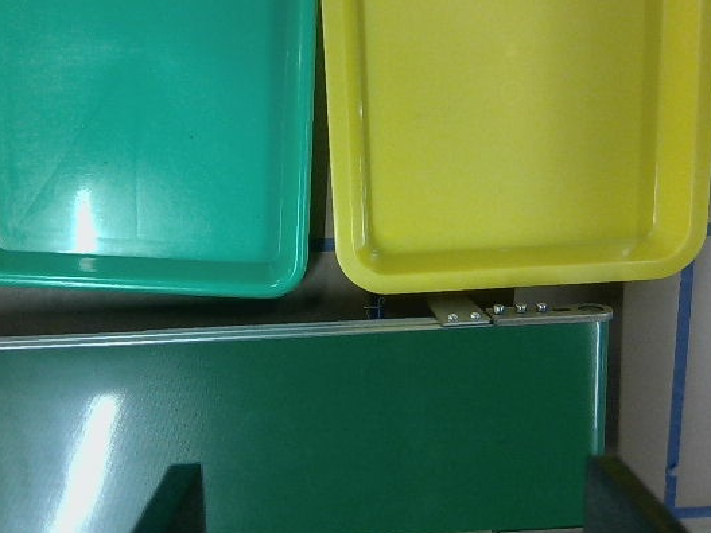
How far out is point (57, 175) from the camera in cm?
44.6

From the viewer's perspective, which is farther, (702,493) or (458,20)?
(702,493)

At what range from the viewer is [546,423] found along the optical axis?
16.92 inches

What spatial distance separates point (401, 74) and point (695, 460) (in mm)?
391

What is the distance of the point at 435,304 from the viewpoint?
0.457m

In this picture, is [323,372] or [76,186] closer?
[323,372]

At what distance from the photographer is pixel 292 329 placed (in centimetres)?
41.6

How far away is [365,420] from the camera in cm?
42.4

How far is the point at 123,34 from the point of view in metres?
0.428

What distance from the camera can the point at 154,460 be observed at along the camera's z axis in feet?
1.392

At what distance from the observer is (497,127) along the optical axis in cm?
45.1

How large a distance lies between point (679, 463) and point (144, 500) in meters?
0.418

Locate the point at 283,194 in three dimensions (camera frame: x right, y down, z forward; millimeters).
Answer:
(-52, -52, 451)

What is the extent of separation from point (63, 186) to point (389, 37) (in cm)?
25.7

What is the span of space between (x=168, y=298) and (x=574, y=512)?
33.0 centimetres

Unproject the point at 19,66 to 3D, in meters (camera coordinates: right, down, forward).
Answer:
(-0.235, -0.140, 0.429)

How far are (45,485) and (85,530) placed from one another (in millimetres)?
43

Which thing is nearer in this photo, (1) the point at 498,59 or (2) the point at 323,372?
(2) the point at 323,372

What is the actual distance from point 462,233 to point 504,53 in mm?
132

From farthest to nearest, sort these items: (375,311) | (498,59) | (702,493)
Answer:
(702,493) > (375,311) > (498,59)

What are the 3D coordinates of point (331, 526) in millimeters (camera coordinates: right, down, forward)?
(-16, 181, 440)

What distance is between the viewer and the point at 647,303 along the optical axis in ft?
1.599

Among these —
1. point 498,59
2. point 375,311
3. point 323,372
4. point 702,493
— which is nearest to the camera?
point 323,372
